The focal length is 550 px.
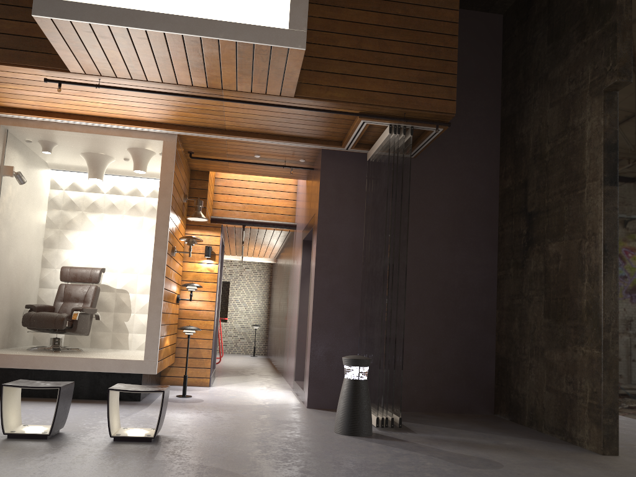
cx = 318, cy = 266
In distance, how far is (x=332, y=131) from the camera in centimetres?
601

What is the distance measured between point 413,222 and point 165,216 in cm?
291

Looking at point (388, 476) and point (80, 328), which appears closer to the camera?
point (388, 476)

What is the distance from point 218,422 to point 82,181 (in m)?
4.36

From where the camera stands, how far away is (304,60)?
17.1ft

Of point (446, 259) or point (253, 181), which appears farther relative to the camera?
point (253, 181)

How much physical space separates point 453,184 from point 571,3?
88.5 inches

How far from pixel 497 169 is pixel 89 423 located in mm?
5397

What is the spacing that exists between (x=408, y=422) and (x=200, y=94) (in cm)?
390

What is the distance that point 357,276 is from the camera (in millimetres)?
6521

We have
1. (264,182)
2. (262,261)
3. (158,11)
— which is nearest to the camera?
(158,11)

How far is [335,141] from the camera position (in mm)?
6321

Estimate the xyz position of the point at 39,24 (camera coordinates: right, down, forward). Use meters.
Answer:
(-2.08, -1.80, 4.10)

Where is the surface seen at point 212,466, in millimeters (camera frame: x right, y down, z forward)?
(-689, 1311, 3603)

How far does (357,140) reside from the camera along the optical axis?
6.08 metres

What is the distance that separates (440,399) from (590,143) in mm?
3247

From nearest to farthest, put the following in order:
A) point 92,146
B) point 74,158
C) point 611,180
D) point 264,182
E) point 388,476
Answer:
point 388,476
point 611,180
point 92,146
point 74,158
point 264,182

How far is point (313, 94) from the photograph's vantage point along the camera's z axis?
519cm

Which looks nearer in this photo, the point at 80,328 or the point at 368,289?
the point at 368,289

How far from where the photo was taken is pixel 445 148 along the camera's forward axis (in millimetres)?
6833

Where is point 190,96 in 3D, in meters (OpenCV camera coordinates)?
(-1.18, -1.57, 5.10)

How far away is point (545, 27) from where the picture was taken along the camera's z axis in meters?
6.04

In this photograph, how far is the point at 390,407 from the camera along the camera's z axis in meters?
5.31
